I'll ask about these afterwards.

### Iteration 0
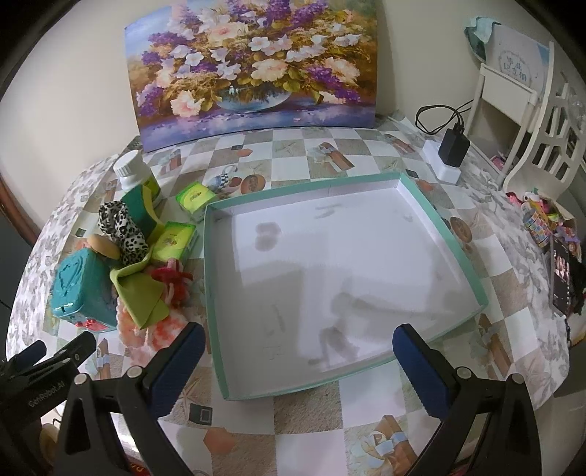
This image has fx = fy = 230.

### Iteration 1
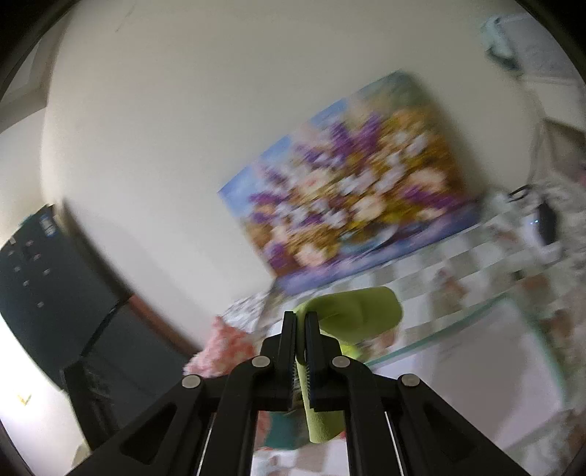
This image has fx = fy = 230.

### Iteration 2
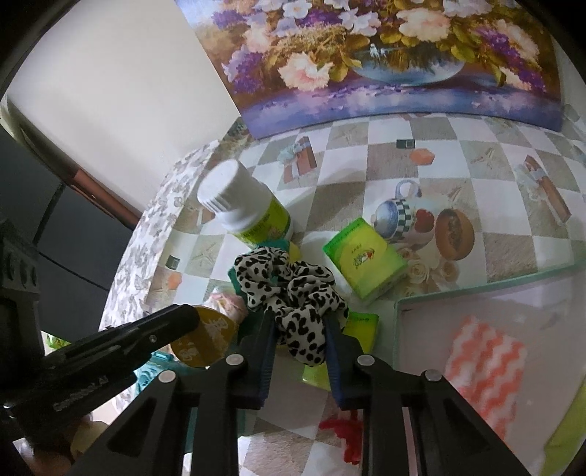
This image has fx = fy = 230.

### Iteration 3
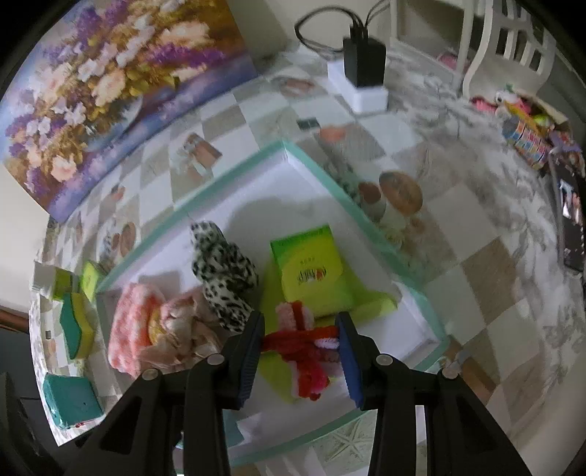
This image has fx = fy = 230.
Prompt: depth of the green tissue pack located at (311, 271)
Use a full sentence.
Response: The green tissue pack located at (311, 271) appears at a camera distance of 15.6 cm.

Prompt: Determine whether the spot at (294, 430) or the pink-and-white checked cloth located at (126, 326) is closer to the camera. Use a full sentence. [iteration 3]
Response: Of the spot at (294, 430) and the pink-and-white checked cloth located at (126, 326), nearest the camera position is the spot at (294, 430).

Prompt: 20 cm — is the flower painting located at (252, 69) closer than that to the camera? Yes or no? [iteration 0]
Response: No

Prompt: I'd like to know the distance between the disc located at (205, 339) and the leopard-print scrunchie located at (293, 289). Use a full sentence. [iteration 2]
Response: distance from the disc located at (205, 339) to the leopard-print scrunchie located at (293, 289) is roughly 8.0 cm

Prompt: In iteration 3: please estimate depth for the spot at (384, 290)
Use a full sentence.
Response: The camera sees the spot at (384, 290) at a depth of 16.7 cm.

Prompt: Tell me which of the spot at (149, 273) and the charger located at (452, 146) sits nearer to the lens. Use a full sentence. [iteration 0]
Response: Checking the spot at (149, 273) against the charger located at (452, 146), the one with less depth is the spot at (149, 273).

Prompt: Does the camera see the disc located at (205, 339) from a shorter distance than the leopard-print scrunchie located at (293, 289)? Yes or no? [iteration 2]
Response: No

